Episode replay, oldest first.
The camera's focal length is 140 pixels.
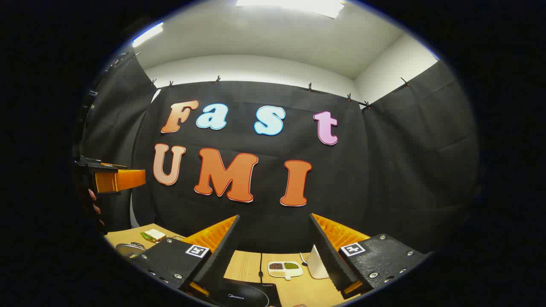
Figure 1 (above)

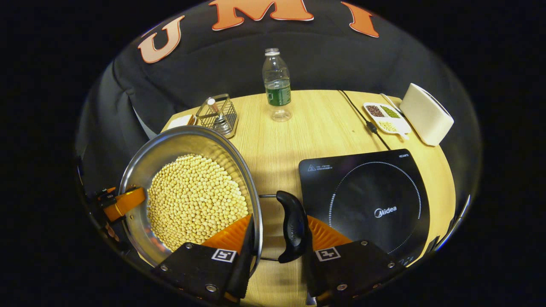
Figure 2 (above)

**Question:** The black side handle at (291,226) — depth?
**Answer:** about 10.7 cm

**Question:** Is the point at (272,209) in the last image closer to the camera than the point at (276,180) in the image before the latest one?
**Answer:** yes

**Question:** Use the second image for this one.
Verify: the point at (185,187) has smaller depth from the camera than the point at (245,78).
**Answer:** yes

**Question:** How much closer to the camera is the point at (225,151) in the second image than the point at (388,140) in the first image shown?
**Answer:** 48.4 cm

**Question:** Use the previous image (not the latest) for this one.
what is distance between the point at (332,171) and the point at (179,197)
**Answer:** about 91.7 cm

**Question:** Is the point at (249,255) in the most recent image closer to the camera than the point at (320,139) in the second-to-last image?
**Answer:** yes

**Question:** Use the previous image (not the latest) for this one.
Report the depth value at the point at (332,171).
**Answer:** about 73.6 cm

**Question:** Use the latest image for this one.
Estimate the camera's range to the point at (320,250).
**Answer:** about 6.3 cm

